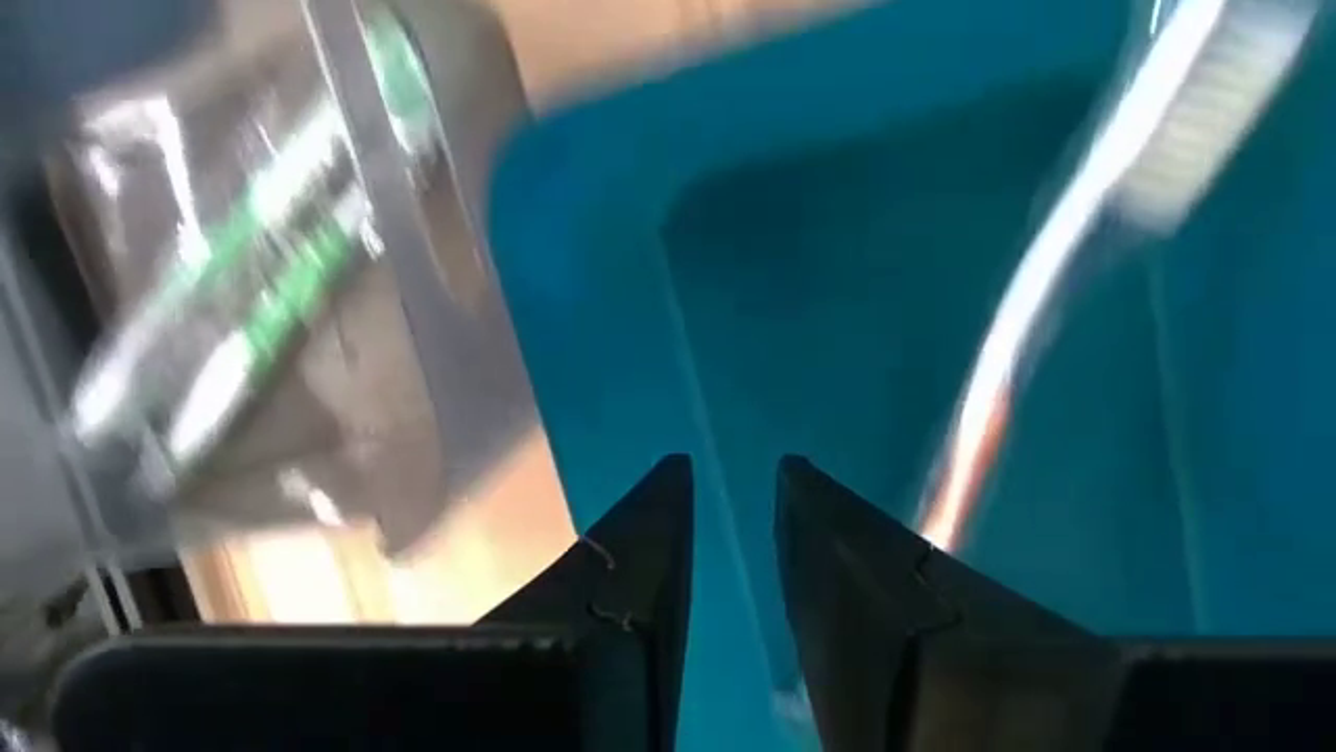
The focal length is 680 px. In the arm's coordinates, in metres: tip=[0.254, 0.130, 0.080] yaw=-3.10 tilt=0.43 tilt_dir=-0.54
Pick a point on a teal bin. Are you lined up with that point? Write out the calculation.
Teal bin: pixel (877, 314)
Where the gripper would land: (810, 427)
Gap right in the image ~ 0.015 m
Gap up in the image ~ 0.029 m
Image right, in the arm's axes = (cos(yaw), sin(yaw)) = (cos(-3.10), sin(-3.10)) = (-0.999, -0.042)
Image up, in the arm's axes = (-sin(yaw), cos(yaw)) = (0.042, -0.999)
Move = gap right * image right + gap up * image up = 0.015 * (-0.999, -0.042) + 0.029 * (0.042, -0.999) = (-0.014, -0.030) m
Target = tip + move = (0.254, 0.130) + (-0.014, -0.030) = (0.240, 0.100) m
Distance to move = sqrt((-0.014)**2 + (-0.030)**2) = 0.033 m
Lined up (within 0.02 m)? 0.033 >= 0.02, so no
